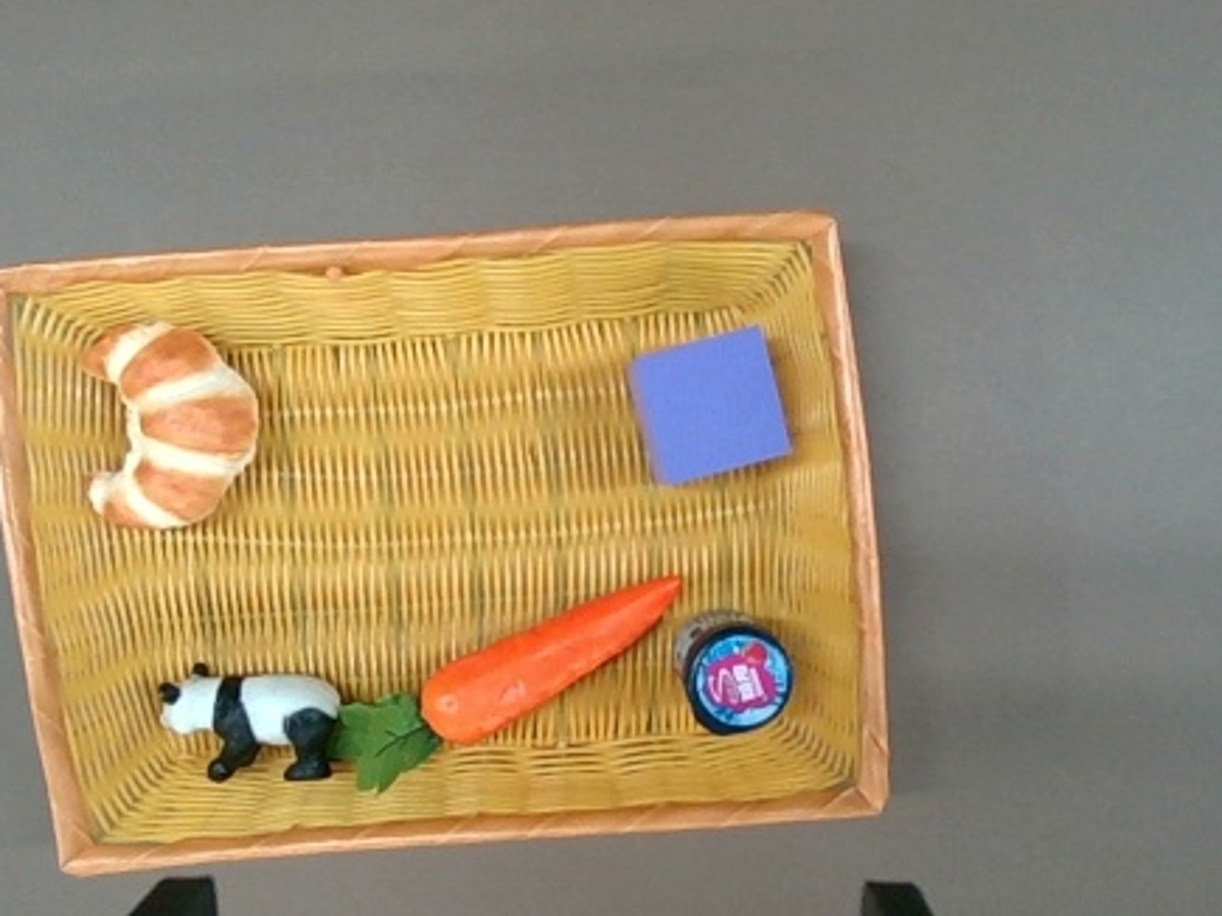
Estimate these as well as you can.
Compared to the orange-yellow tray @ (35, 580), is the croissant down or up on screen?
[A] down
[B] up
B

if the fingers only open to 450 millimetres, is the orange-yellow tray @ (35, 580) too wide for them?
[A] No
[B] Yes
A

